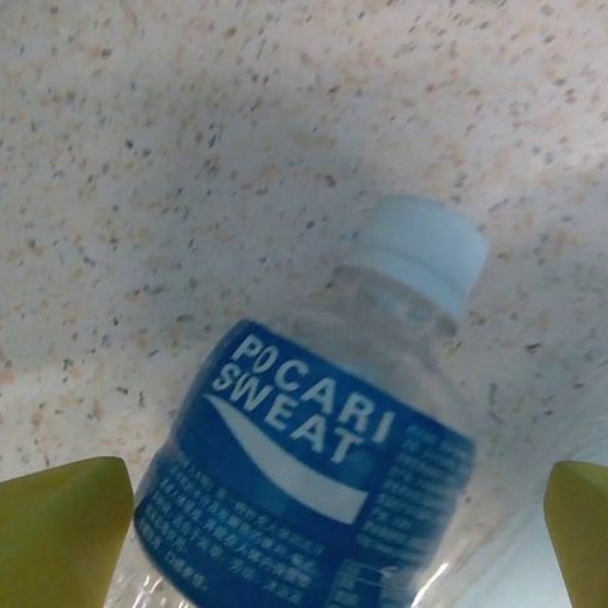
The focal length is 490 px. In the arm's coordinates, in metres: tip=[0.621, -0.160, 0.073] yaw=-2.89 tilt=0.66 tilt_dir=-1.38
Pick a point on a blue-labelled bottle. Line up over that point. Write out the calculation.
Blue-labelled bottle: at (312, 470)
Spot straight below the gripper: (337, 484)
Offset right in the picture ≈ -0.004 m
Offset up in the picture ≈ 0.004 m
Picture right, in the arm's axes = (cos(yaw), sin(yaw)) = (cos(-2.89), sin(-2.89)) = (-0.969, -0.249)
Picture up, in the arm's axes = (-sin(yaw), cos(yaw)) = (0.249, -0.969)
Move = offset right × picture right + offset up × picture up = -0.004 × (-0.969, -0.249) + 0.004 × (0.249, -0.969) = (0.005, -0.003) m
New position = tip + move = (0.621, -0.160) + (0.005, -0.003) = (0.626, -0.163) m
Distance to move = √(0.005² + (-0.003)²) = 0.006 m
Lined up to begin with (within 0.02 m)? 0.006 < 0.02, so yes
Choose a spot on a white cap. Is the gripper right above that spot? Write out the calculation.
White cap: at (422, 248)
Spot straight below the gripper: (337, 484)
Offset right in the picture ≈ 0.018 m
Offset up in the picture ≈ 0.047 m
Picture right, in the arm's axes = (cos(yaw), sin(yaw)) = (cos(-2.89), sin(-2.89)) = (-0.969, -0.249)
Picture up, in the arm's axes = (-sin(yaw), cos(yaw)) = (0.249, -0.969)
Move = offset right × picture right + offset up × picture up = 0.018 × (-0.969, -0.249) + 0.047 × (0.249, -0.969) = (-0.006, -0.050) m
New position = tip + move = (0.621, -0.160) + (-0.006, -0.050) = (0.615, -0.210) m
Distance to move = √((-0.006)² + (-0.050)²) = 0.050 m
Lined up (within 0.02 m)? 0.050 ≥ 0.02, so no
